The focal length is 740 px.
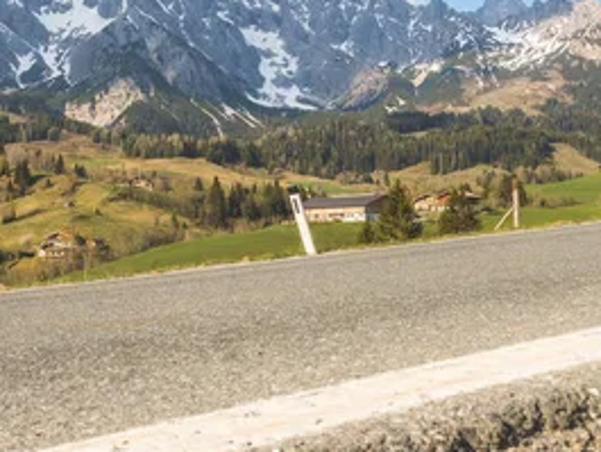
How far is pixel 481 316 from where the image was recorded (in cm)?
1073

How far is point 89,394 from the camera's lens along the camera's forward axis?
7006 millimetres

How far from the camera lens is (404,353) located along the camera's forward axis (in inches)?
333

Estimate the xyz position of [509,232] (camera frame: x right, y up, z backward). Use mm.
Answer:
(7889, -194, -30016)

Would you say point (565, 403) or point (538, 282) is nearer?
point (565, 403)

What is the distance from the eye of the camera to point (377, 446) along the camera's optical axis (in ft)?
17.5

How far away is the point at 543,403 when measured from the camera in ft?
20.9

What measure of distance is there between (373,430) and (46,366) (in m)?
4.35

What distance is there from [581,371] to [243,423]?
3.24 metres

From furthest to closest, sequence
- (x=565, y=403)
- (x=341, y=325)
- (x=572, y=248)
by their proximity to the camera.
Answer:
(x=572, y=248) → (x=341, y=325) → (x=565, y=403)

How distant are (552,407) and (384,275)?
10.1 metres

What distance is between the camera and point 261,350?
28.9 ft

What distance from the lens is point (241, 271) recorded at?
63.5 ft

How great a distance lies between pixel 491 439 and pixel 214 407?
2168mm

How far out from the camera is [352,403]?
250 inches

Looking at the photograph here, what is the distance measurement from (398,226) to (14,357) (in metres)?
50.1

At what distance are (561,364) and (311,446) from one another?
3241 mm

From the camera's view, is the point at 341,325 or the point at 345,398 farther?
the point at 341,325

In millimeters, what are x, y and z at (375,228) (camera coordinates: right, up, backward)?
(6052, -115, -64089)

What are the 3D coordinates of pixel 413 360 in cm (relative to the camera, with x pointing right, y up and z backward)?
(113, -137, -808)

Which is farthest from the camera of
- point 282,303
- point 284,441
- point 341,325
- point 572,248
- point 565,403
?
point 572,248

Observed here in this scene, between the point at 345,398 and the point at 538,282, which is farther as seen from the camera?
the point at 538,282

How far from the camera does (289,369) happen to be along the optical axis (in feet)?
25.7
